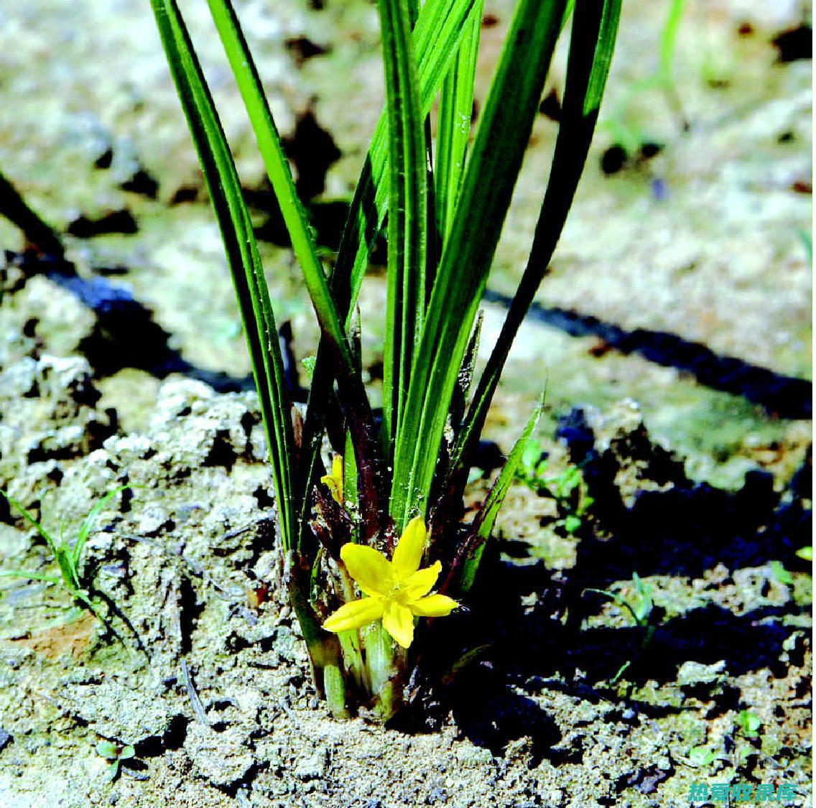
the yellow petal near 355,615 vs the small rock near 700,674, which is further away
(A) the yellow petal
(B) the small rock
B
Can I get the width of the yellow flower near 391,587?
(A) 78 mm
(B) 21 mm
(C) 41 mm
B
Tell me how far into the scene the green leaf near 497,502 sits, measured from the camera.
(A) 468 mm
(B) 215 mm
B
